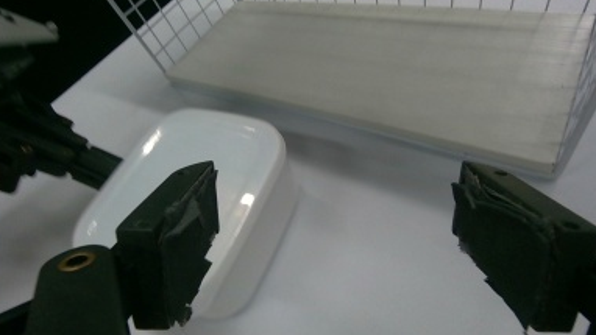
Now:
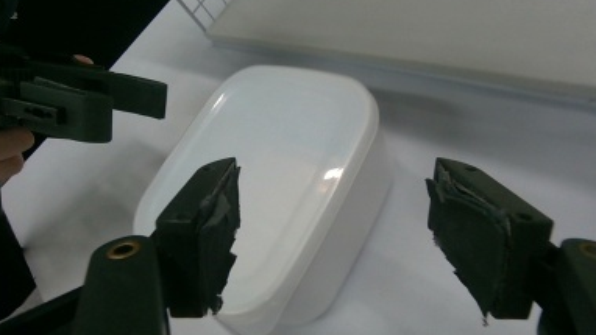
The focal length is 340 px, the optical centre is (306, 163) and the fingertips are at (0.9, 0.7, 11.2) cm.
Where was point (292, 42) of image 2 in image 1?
[244, 90]
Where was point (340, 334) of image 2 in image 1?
[263, 329]
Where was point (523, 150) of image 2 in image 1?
[409, 185]
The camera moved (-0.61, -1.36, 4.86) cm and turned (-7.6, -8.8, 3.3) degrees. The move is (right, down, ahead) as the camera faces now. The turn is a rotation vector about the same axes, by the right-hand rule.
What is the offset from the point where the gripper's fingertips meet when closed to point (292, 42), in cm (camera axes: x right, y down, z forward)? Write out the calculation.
Match in image 1: (244, 90)
Lens distortion: small
Corrected for the turn = (244, 90) rotated by (7.6, 8.8, -3.3) degrees = (290, 45)
Shift in y = 45 - 42 = 3 px, too small to triangulate
Depth ≈ 28.8 cm
Right of the camera = (x - centre x) * depth / focal length = (292 - 306) * 28.8 / 340 = -1.2 cm
Down from the camera = (y - centre y) * depth / focal length = (42 - 163) * 28.8 / 340 = -10.2 cm
From the fingertips = (right, down, depth) - fingertips = (-1.2, -10.2, 28.8) - (0.9, 0.7, 11.2) = (-2.1, -10.9, 17.6) cm
Between the fingers? no
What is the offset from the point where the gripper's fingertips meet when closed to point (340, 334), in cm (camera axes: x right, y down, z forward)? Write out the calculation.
Match in image 1: (263, 329)
Lens distortion: small
Corrected for the turn = (263, 329) rotated by (7.6, 8.8, -3.3) degrees = (324, 276)
Shift in y = 276 - 334 = -58 px
Pixels from centre = 276 - 163 = 113 px
Depth = (focal length * move down - pixels from centre * move ahead) / shift = (340 * (-1.36) - 113 * 4.86) / (-58) = (-462.4 - 549.18) / (-58) = -1011.58 / (-58) = 17.4 cm
Right of the camera = (x - centre x) * depth / focal length = (340 - 306) * 17.4 / 340 = 1.7 cm
Down from the camera = (y - centre y) * depth / focal length = (334 - 163) * 17.4 / 340 = 8.8 cm
From the fingertips = (right, down, depth) - fingertips = (1.7, 8.8, 17.4) - (0.9, 0.7, 11.2) = (0.8, 8.1, 6.2) cm
Between the fingers? no
